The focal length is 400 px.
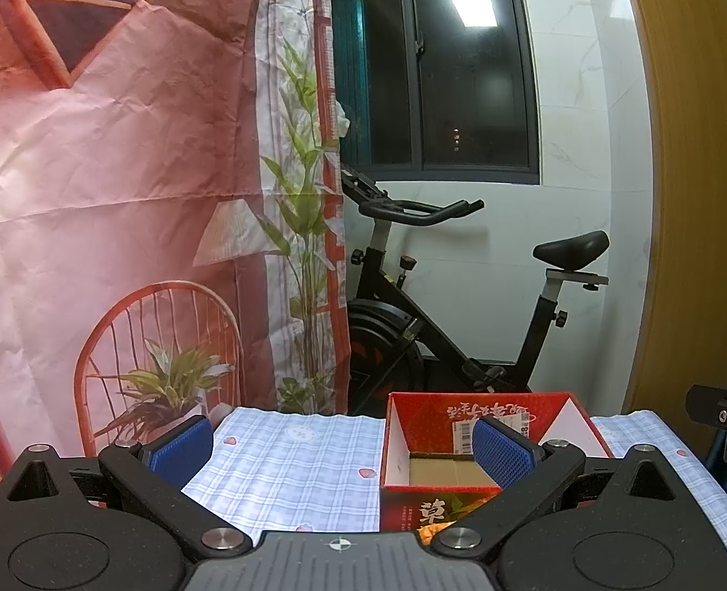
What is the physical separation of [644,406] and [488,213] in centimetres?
88.7

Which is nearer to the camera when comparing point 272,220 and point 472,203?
point 272,220

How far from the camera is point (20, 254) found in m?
0.378

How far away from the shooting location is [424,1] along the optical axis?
4.668 ft

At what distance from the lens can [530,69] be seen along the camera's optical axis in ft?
4.212

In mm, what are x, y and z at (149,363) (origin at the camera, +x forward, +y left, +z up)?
(604, 361, -110)

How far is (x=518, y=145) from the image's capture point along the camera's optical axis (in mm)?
1427

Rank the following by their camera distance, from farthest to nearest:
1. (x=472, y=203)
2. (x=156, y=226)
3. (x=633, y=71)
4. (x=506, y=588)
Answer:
(x=472, y=203) > (x=633, y=71) > (x=156, y=226) > (x=506, y=588)

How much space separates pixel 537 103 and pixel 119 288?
1.449m

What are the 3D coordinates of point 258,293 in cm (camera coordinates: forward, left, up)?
(88.3, 23.5, 0.6)

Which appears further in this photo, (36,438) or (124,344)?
(124,344)

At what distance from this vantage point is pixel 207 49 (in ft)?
2.094

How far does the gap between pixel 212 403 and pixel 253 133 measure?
0.581 meters

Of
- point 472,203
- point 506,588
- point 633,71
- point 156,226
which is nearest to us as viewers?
point 506,588

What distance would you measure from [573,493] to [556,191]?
4.784 ft

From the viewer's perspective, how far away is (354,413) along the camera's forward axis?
1.445m

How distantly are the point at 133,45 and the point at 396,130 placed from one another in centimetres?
129.0

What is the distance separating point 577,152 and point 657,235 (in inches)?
25.42

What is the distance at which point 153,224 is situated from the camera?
0.593 metres

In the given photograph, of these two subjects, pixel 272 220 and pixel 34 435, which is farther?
pixel 272 220

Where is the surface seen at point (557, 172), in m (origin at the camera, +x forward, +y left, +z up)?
(1.295, -0.706, 0.455)

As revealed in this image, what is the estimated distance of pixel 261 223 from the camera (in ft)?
2.855

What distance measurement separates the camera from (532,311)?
143.3 cm
